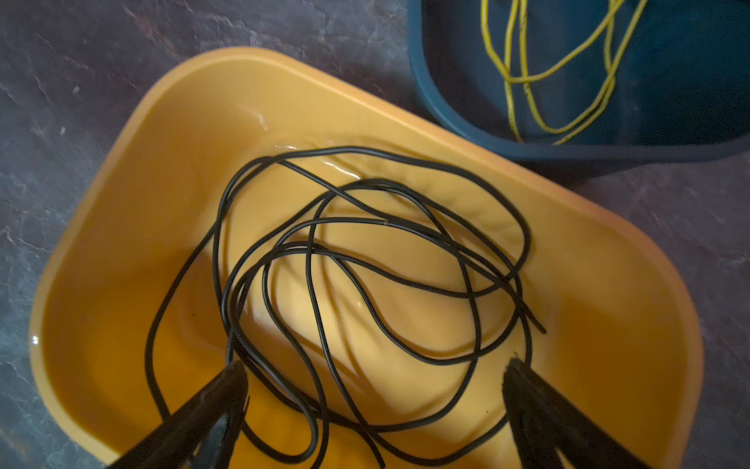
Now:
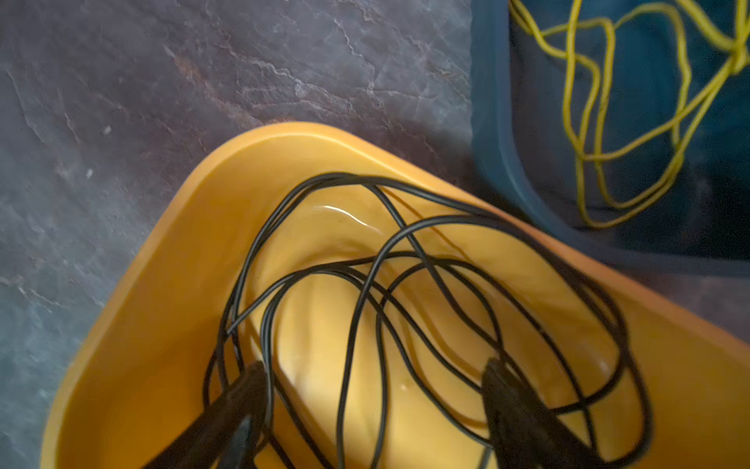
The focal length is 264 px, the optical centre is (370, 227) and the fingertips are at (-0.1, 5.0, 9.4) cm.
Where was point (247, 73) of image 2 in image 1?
[203, 27]
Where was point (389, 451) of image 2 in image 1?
[362, 369]
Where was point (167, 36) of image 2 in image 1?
out of view
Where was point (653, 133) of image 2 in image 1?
[577, 50]
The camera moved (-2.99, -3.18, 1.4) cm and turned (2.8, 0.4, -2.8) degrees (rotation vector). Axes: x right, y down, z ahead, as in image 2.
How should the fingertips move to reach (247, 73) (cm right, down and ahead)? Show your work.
Same point in image 1: (203, 27)
Lens distortion: small, but non-square pixels can throw off triangulation
Depth by eye ≈ 18.3 cm
Right of the camera ≈ -8.6 cm
Down from the camera ≈ -10.0 cm
From the fingertips = (right, down, depth) − fingertips = (-8.6, -10.0, 18.3) − (-0.1, 5.0, 9.4) = (-8.5, -15.0, 8.9) cm
Between the fingers? no
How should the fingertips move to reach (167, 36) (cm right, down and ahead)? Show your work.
Same point in image 1: out of view, so can't triangulate
Depth by eye ≈ 18.9 cm
Right of the camera ≈ -14.6 cm
Down from the camera ≈ -12.8 cm
From the fingertips = (right, down, depth) − fingertips = (-14.6, -12.8, 18.9) − (-0.1, 5.0, 9.4) = (-14.5, -17.8, 9.5) cm
Between the fingers? no
